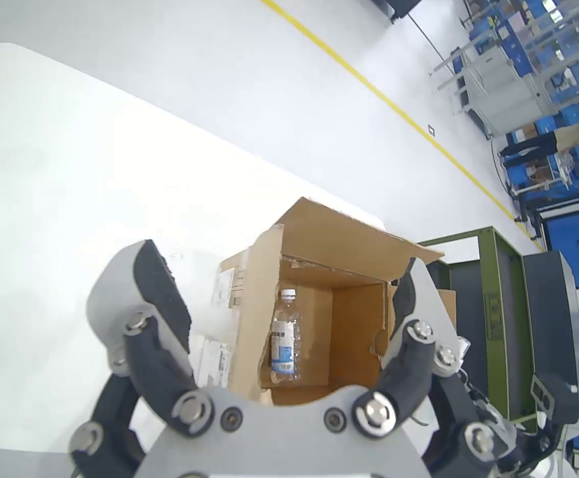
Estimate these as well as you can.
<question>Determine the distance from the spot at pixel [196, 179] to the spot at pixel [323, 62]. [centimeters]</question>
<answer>approx 188.8 centimeters</answer>
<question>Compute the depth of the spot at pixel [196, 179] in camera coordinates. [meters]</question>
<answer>About 0.489 meters from the camera.</answer>
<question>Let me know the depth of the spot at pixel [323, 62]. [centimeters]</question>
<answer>The depth is 185.6 centimeters.</answer>
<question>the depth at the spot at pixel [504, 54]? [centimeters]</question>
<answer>Maybe 253.7 centimeters.</answer>
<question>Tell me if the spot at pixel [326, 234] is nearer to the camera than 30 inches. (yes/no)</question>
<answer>Yes.</answer>
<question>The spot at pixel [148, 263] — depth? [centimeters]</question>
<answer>The spot at pixel [148, 263] sits about 9.5 centimeters away.</answer>
